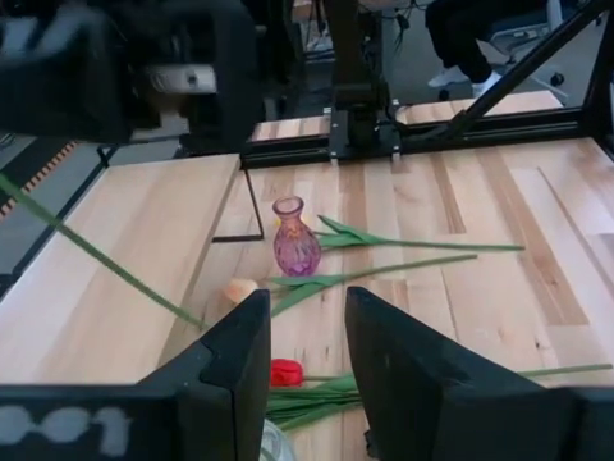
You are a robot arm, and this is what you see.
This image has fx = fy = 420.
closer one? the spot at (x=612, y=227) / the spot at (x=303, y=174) the spot at (x=612, y=227)
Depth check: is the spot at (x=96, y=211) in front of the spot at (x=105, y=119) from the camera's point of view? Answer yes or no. no
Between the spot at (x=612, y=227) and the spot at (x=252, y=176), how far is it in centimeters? 54.5 centimetres
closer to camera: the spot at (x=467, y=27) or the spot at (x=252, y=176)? the spot at (x=252, y=176)
